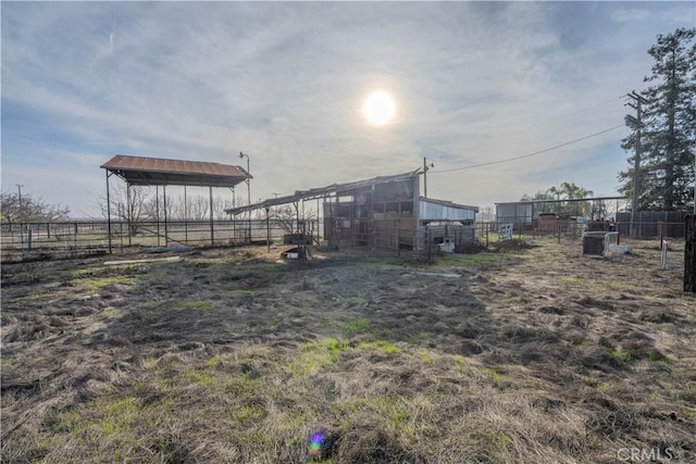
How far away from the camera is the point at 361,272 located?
9.27 m

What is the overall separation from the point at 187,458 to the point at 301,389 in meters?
1.07

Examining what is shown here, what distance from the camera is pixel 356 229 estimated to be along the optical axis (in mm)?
18219

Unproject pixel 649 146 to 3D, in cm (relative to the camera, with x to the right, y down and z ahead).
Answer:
(2513, -716, 2392)

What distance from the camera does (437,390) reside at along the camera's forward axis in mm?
2834

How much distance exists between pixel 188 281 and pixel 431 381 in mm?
7355

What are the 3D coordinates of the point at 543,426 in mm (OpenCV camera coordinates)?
(1530, 1526, 2252)

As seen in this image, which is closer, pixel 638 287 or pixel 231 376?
pixel 231 376

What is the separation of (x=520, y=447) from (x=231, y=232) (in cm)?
2134

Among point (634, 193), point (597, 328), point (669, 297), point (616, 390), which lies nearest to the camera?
point (616, 390)

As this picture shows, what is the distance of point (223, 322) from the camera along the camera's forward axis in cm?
489

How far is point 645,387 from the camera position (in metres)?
2.83

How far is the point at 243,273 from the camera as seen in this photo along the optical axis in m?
9.35

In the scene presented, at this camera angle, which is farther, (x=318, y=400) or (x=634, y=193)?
(x=634, y=193)

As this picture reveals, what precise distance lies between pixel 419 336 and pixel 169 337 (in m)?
3.73

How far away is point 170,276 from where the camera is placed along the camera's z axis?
8.68 meters

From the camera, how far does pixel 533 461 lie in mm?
1955

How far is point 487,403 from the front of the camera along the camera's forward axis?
2.57m

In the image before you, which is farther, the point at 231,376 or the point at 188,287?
the point at 188,287

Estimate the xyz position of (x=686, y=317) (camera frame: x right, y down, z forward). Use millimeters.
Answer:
(5607, 1422, 4754)

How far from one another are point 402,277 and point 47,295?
28.5ft

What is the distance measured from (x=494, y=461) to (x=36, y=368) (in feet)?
15.9

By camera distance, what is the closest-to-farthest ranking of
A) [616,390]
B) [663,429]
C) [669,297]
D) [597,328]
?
[663,429] < [616,390] < [597,328] < [669,297]
